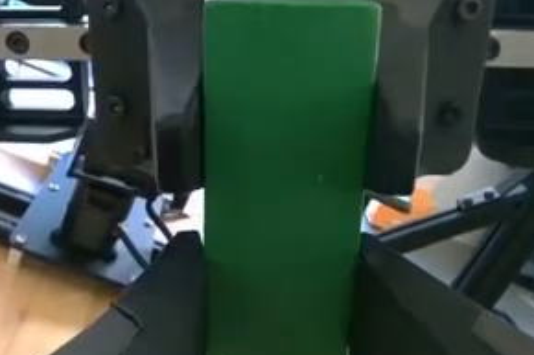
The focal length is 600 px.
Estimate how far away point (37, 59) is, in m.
0.172
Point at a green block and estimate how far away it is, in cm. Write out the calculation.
Position in the image: (288, 43)
Edge pixels: (205, 210), (360, 215)
Span in the image = √((360 - 205)² + (215 - 210)²) = 155 px
Real span ≈ 2.5 cm
Distance = focal length · real span / span in the image = 600 · 2.5 / 155 = 9.7 cm
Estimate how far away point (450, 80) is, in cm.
14.2
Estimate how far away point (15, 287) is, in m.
0.511
